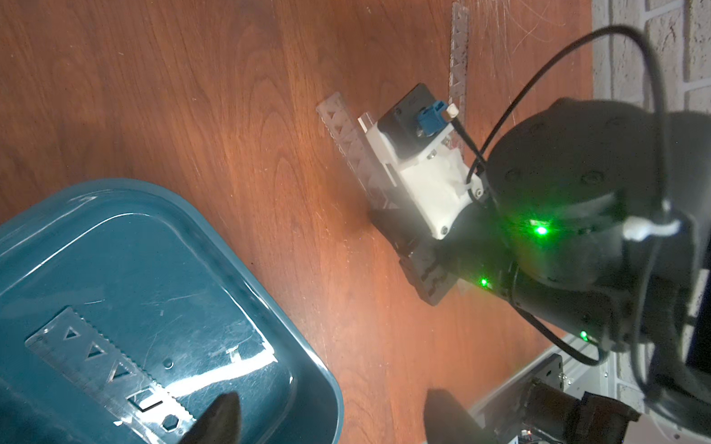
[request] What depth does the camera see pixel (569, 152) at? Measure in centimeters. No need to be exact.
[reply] 15
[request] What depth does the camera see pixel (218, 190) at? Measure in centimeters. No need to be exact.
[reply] 24
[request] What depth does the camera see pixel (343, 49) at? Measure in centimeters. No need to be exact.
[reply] 30
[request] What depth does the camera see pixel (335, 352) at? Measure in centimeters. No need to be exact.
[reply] 31
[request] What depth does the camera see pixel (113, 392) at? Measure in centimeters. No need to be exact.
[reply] 20
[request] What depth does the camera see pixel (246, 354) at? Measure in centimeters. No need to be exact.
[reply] 26
